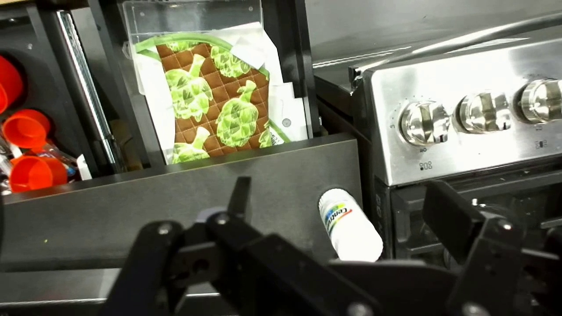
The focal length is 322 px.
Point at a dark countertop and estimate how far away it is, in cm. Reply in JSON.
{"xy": [285, 189], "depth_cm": 43.8}
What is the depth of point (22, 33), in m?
0.472
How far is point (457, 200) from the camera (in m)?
0.135
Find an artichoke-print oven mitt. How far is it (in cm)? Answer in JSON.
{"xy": [215, 101], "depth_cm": 46.1}
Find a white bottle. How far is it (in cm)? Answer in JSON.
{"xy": [351, 225], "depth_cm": 36.2}
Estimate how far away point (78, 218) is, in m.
0.423
